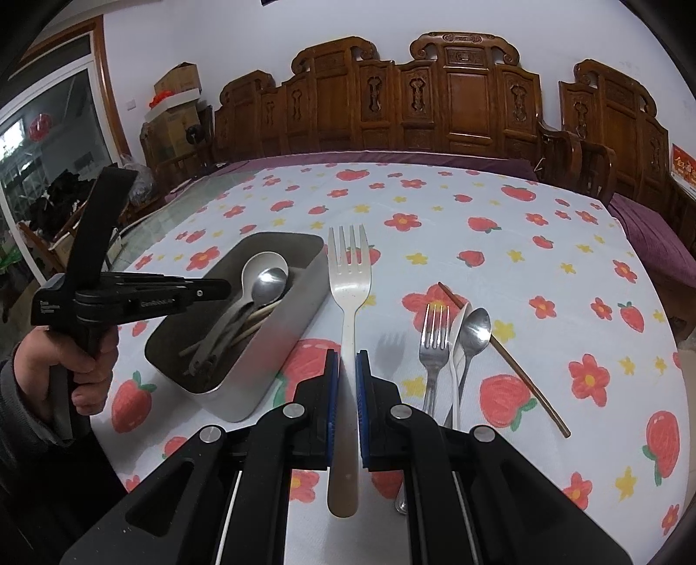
1. Between the tray at pixel (279, 348) and the surface at (326, 417), what's closest to the camera?
[a] the surface at (326, 417)
[b] the tray at pixel (279, 348)
a
2. So is the surface at (465, 345) further from the camera than 30 centimeters, would you say?
[a] No
[b] Yes
a
3. Please compute the straight-line distance between the surface at (552, 183) and the metal fork at pixel (435, 339).
[a] 351.0 centimeters
[b] 168.0 centimeters
[c] 80.4 centimeters
[d] 38.5 centimeters
c
4. How far back from the lens is the metal fork at pixel (435, 339)?
[a] 38.8 centimeters
[b] 23.4 centimeters
[c] 14.2 centimeters
[d] 8.5 centimeters
b
5. depth from camera for the white plastic fork at pixel (348, 270)
[a] 15.8 centimeters
[b] 4.4 centimeters
[c] 6.8 centimeters
[d] 10.3 centimeters
a
6. Find the distance between the brown chopstick at pixel (523, 377) and the camera.
[a] 13.0 centimeters
[b] 26.4 centimeters
[c] 18.6 centimeters
c
7. Tell me the distance from the viewpoint to the white utensil at pixel (457, 348).
[a] 11.3 centimeters
[b] 22.4 centimeters
[c] 5.7 centimeters
b
